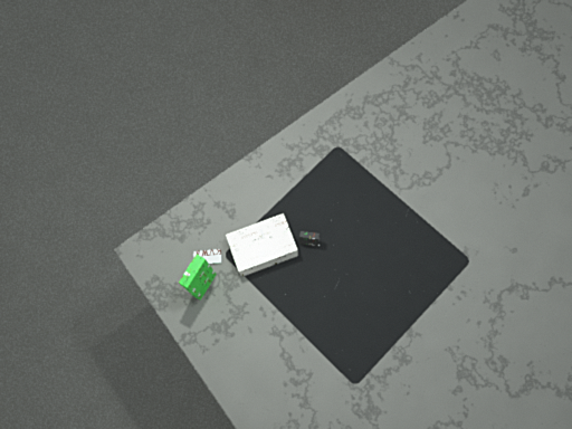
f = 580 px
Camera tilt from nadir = 18 deg
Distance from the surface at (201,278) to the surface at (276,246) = 15.5 centimetres
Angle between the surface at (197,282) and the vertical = 1 deg
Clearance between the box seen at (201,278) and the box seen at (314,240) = 17.6 centimetres
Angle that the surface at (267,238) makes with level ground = 0 deg
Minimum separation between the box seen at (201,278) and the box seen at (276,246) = 4.5 centimetres
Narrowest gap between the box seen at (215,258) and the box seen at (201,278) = 1.0 centimetres
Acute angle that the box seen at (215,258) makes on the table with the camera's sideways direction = 5 deg
